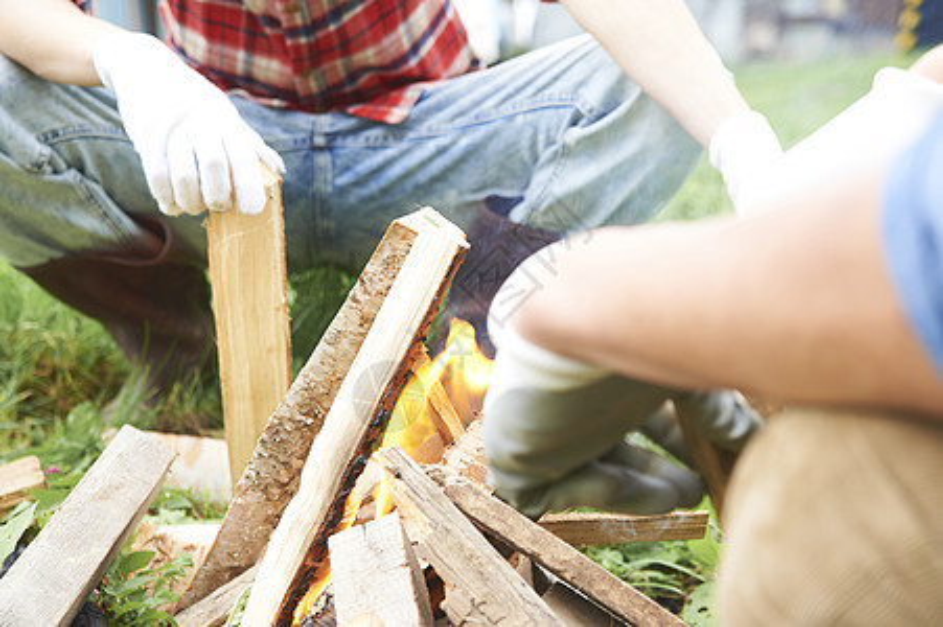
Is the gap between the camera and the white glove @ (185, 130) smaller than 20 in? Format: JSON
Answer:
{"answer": false}
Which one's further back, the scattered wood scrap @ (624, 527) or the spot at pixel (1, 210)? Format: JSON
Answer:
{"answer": "spot at pixel (1, 210)"}
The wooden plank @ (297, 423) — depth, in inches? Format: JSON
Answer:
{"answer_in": 42.6}
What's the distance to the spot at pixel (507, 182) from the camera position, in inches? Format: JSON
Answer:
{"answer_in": 56.2}
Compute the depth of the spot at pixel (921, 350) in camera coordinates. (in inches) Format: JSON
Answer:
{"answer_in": 26.5}
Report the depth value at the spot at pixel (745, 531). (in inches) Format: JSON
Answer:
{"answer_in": 29.4}
